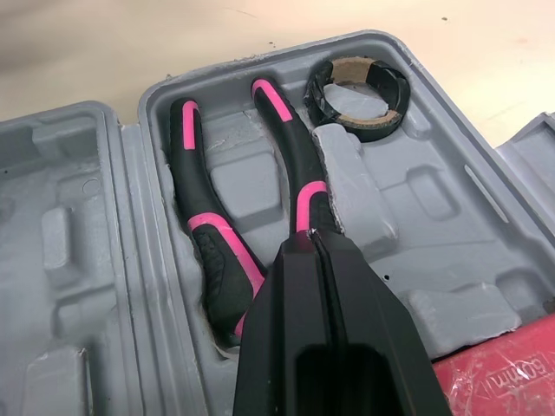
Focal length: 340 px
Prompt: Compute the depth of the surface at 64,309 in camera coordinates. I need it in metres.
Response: Close to 0.11 metres.

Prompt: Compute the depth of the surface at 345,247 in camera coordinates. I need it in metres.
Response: Close to 0.08 metres.

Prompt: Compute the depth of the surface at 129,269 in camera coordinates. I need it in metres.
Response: Close to 0.11 metres.

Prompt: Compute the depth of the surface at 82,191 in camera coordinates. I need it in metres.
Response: Close to 0.14 metres.

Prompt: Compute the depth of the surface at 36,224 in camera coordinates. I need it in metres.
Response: Close to 0.13 metres.

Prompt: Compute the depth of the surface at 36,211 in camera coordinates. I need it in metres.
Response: Close to 0.13 metres.

